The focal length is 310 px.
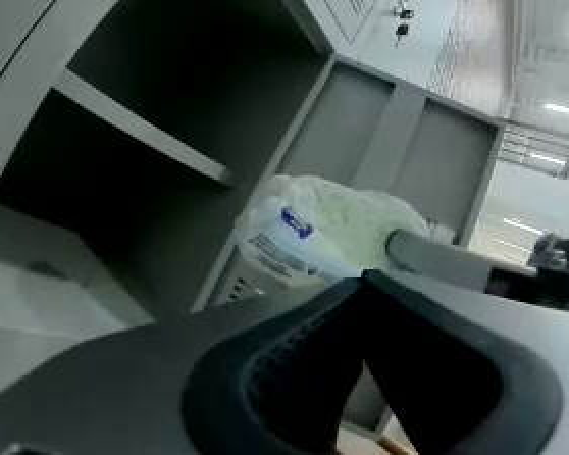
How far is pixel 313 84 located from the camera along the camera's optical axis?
0.378 m

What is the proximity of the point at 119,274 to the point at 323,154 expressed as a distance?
0.349 m

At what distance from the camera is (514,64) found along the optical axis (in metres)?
3.925

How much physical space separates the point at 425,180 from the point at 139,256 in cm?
42.1

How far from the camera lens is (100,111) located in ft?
0.867

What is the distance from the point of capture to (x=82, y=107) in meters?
0.251

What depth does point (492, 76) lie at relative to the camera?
9.679 ft

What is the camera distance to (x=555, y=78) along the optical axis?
3539 mm

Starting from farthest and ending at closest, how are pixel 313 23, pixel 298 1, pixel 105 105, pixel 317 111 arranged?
1. pixel 317 111
2. pixel 313 23
3. pixel 298 1
4. pixel 105 105

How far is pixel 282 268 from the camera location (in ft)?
0.717

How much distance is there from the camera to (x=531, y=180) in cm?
380.2

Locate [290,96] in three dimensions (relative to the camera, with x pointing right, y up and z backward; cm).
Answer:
(0.3, 17.5, -39.4)

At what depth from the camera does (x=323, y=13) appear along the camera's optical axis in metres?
0.322

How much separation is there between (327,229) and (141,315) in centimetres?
29.7

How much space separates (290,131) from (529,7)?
527.8 cm

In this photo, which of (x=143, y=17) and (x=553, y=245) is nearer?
(x=553, y=245)

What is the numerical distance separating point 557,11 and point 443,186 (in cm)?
519.7

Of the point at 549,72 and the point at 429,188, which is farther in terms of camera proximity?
the point at 549,72

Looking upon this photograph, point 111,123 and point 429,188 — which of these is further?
point 429,188

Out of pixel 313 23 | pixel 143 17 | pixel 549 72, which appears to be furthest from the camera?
pixel 549 72

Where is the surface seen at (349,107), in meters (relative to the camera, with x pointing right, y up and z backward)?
(0.082, 0.156, -0.374)

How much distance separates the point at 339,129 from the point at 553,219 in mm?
5073

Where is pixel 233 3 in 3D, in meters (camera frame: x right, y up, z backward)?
(-0.087, 0.303, -0.360)
